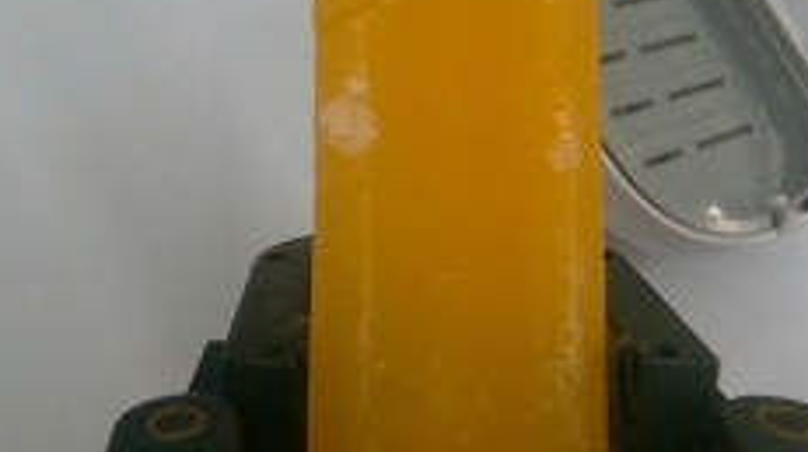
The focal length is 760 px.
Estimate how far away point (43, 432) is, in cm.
21.5
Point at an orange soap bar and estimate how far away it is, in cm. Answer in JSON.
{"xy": [456, 310], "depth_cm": 7.5}
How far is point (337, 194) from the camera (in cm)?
7.7
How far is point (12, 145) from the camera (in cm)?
23.5
